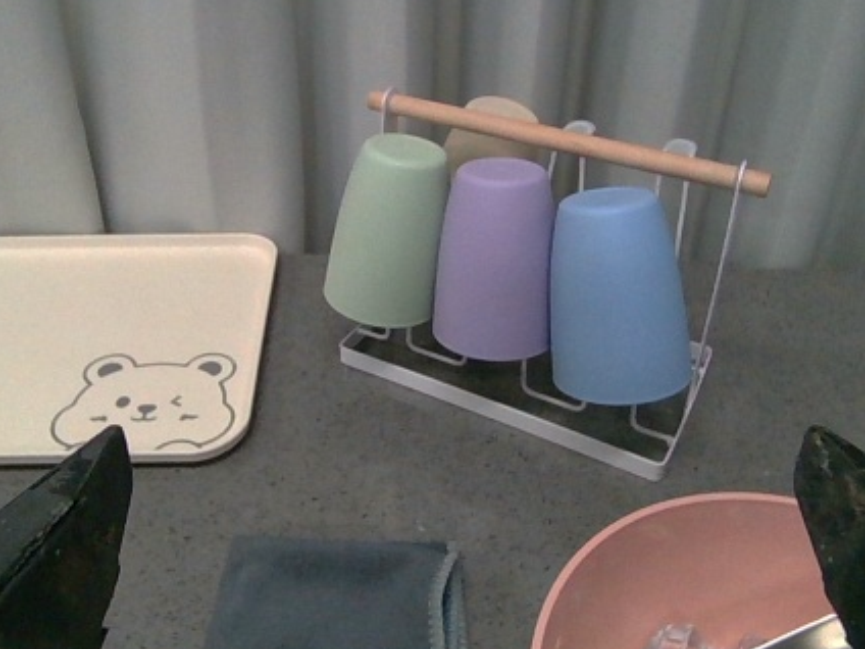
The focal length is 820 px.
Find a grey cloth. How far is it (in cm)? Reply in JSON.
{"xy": [329, 645], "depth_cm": 37.2}
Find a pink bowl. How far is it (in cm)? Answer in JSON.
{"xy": [706, 625], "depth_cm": 34.9}
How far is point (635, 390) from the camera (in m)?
0.434
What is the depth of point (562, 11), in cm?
62.6
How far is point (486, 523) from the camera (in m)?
0.449
